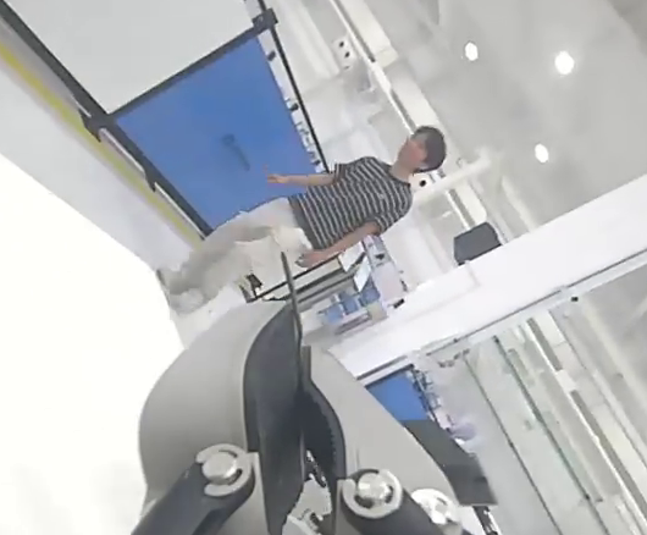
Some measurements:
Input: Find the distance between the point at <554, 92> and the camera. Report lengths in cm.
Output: 529
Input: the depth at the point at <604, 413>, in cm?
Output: 531
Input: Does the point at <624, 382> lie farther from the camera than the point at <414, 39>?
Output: Nope.
